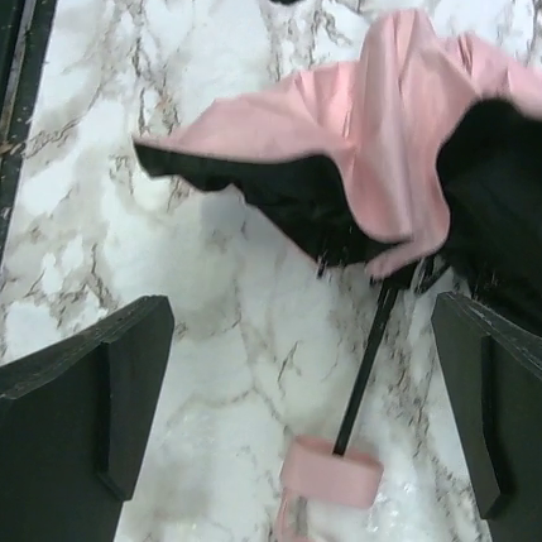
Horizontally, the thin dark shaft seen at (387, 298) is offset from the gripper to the right.
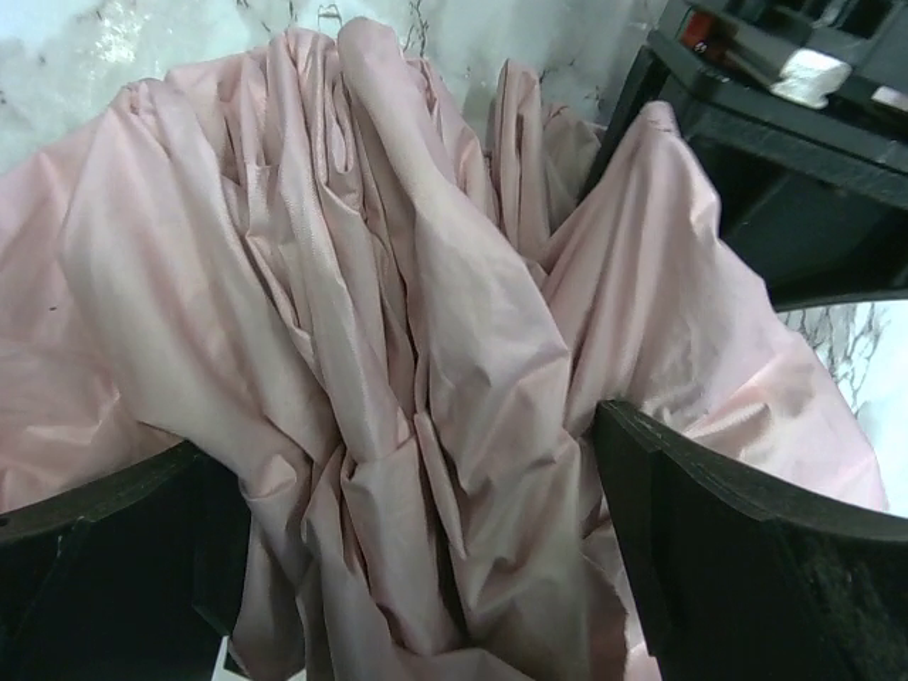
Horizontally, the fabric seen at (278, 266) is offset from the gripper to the left.
